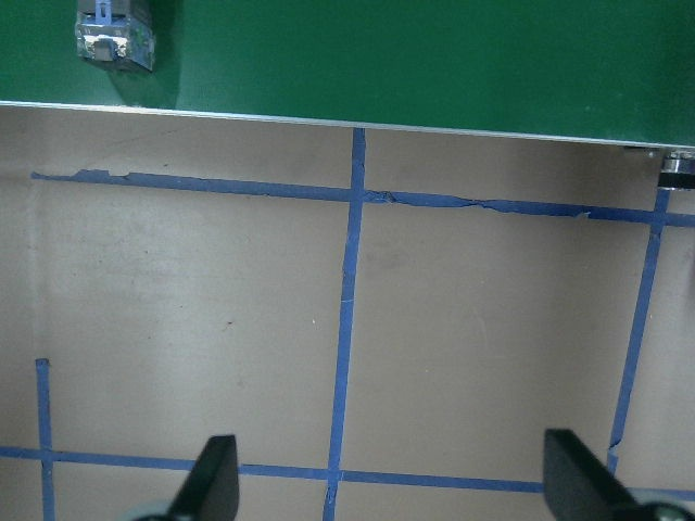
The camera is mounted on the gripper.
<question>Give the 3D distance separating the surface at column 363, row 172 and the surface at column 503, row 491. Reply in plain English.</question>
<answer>Taking depth into account, the surface at column 363, row 172 and the surface at column 503, row 491 are 0.301 m apart.</answer>
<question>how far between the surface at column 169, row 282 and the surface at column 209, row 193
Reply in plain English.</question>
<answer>The 3D distance between the surface at column 169, row 282 and the surface at column 209, row 193 comes to 0.079 m.</answer>
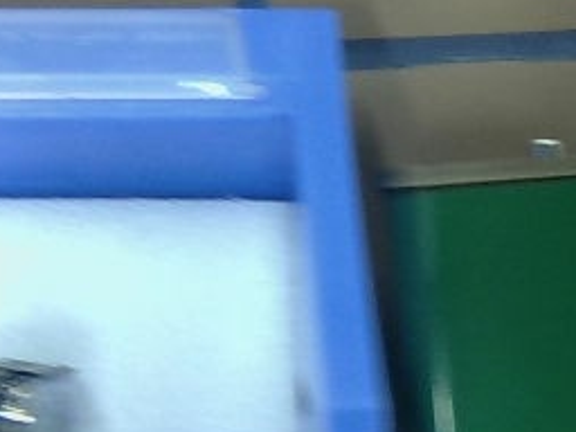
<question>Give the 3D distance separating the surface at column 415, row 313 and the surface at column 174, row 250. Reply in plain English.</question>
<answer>Taking depth into account, the surface at column 415, row 313 and the surface at column 174, row 250 are 0.078 m apart.</answer>
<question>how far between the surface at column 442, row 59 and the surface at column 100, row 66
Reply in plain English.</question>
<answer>The 3D distance between the surface at column 442, row 59 and the surface at column 100, row 66 comes to 0.116 m.</answer>
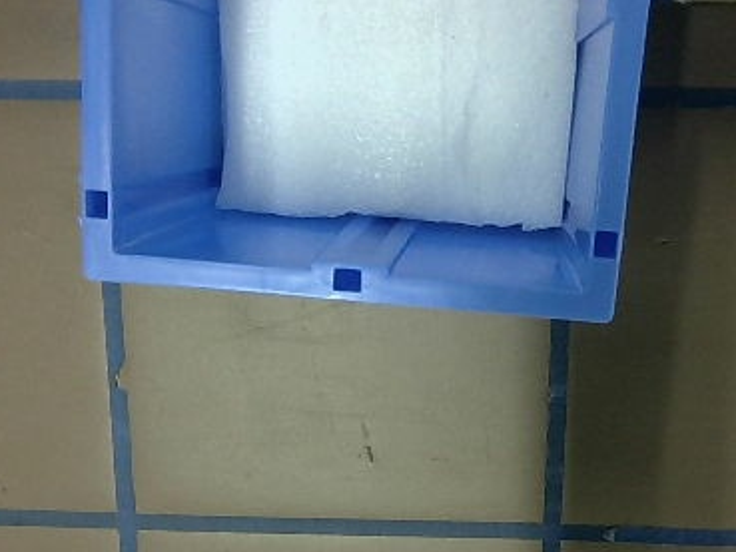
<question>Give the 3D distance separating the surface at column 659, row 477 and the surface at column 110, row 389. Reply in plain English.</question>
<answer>Taking depth into account, the surface at column 659, row 477 and the surface at column 110, row 389 are 0.304 m apart.</answer>
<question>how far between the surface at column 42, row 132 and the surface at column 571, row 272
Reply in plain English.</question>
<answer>The 3D distance between the surface at column 42, row 132 and the surface at column 571, row 272 comes to 0.284 m.</answer>
